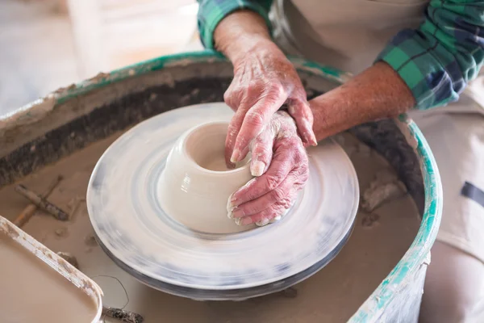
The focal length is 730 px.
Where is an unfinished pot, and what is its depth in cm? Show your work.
Position in the image: (202, 180)
Endpoints: (202, 124), (202, 232)
Size in pixels = 232 − 124 = 108 px
True size ≈ 12.0 cm
Distance = focal length × true size / size in pixels = 730 × 12.0 / 108 = 81.1 cm
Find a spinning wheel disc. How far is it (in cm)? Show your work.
Position in the image: (206, 251)
Endpoints: (87, 200), (348, 234)
Size in pixels = √((348 − 87)² + (234 − 200)²) = 263 px
True size ≈ 29.5 cm
Distance = focal length × true size / size in pixels = 730 × 29.5 / 263 = 81.9 cm
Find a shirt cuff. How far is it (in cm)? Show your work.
Position in the image: (423, 69)
Endpoints: (392, 39), (456, 100)
Size in pixels = √((456 − 392)² + (100 − 39)²) = 88 px
True size ≈ 10.8 cm
Distance = focal length × true size / size in pixels = 730 × 10.8 / 88 = 89.6 cm
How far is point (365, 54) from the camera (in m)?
1.041
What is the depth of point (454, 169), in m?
0.942
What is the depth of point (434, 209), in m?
0.786
